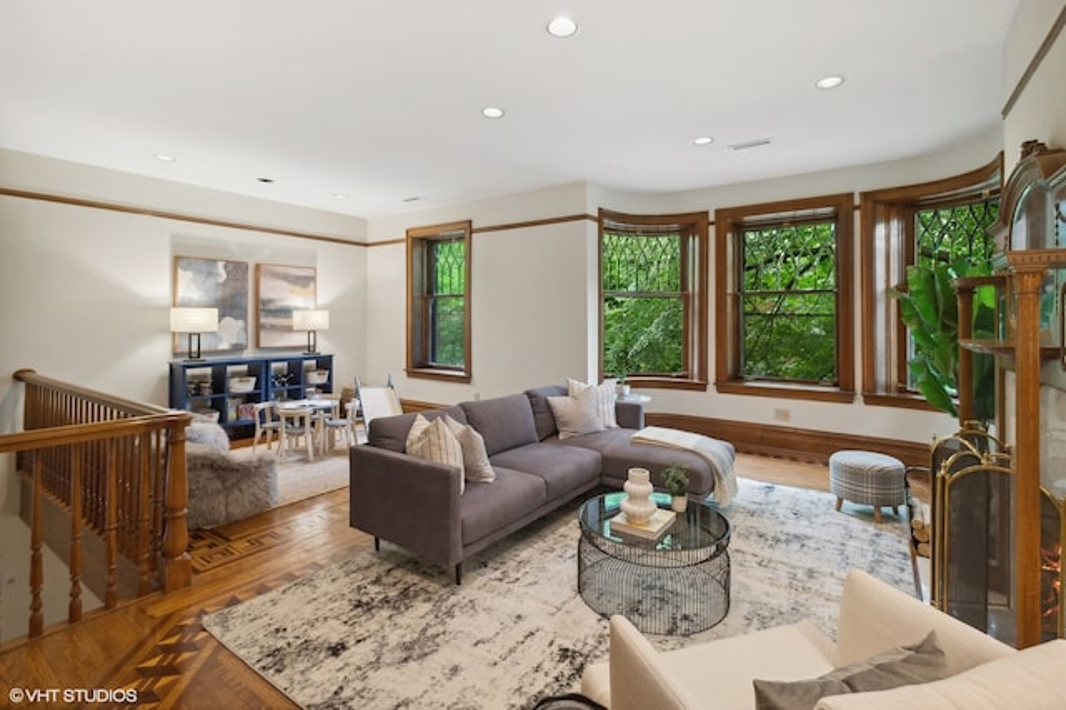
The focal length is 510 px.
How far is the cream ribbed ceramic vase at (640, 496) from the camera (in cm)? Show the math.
Endpoints: (643, 468), (636, 524)
Physical size ≈ 28.3 cm
Size in pixels = sqrt((643 - 636)^2 + (524 - 468)^2) = 56 px
Depth = focal length * physical size / size in pixels = 510 * 28.3 / 56 = 257.7 cm
